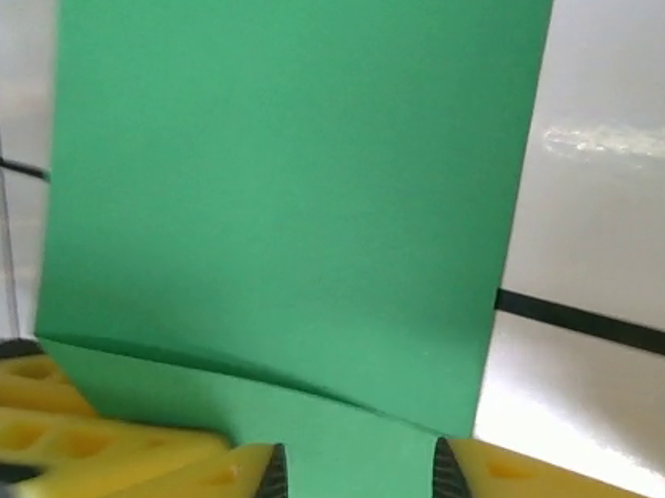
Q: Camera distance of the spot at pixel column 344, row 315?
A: 133 millimetres
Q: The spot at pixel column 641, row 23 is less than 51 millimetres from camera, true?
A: No
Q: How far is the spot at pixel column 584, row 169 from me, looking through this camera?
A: 94 millimetres
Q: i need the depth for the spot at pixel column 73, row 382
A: 144 millimetres
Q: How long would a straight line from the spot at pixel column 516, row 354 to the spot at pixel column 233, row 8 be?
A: 96 millimetres
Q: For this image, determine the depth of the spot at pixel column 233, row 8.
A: 140 millimetres
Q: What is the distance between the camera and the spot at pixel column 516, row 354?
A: 107 millimetres
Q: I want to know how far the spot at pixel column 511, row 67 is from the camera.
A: 99 millimetres
